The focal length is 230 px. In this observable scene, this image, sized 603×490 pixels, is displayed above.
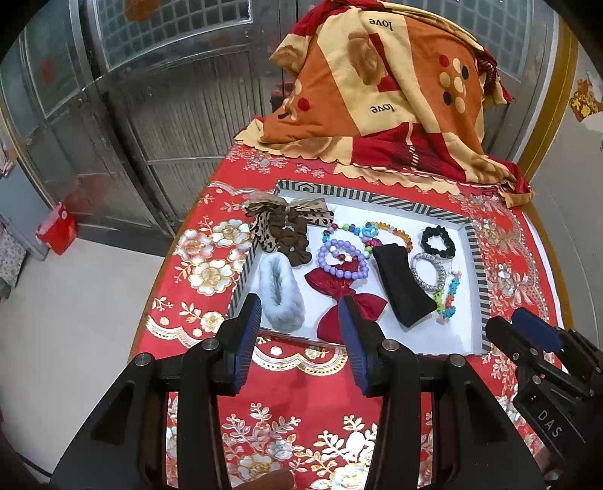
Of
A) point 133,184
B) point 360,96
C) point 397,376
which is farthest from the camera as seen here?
point 133,184

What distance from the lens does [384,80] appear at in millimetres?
394

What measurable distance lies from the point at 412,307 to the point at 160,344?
0.317 m

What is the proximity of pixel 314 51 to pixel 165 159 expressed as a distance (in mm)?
806

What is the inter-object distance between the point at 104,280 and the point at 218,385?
5.701 ft

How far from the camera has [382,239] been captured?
1.085ft

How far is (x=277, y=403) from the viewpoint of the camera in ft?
0.698

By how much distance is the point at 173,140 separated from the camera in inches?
30.98

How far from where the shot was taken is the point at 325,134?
447mm

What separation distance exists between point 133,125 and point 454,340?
1217mm

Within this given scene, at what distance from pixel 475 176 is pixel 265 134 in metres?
0.488

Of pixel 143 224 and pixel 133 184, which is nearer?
pixel 133 184

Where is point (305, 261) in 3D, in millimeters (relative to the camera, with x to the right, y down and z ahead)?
(8, 19, 303)

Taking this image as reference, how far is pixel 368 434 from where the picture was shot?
0.187 meters

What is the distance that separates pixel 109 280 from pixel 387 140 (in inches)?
67.65

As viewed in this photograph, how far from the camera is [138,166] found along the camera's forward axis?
2.961ft

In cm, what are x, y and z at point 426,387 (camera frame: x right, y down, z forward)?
(4.7, 5.2, 6.5)

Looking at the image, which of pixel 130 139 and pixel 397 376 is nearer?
pixel 397 376

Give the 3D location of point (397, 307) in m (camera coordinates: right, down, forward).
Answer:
(0.117, 0.072, 0.253)

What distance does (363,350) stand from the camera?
0.078m

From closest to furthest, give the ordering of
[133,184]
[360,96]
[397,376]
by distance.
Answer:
[397,376], [360,96], [133,184]

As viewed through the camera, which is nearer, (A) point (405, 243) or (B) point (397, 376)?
(B) point (397, 376)

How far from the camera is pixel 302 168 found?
0.432m
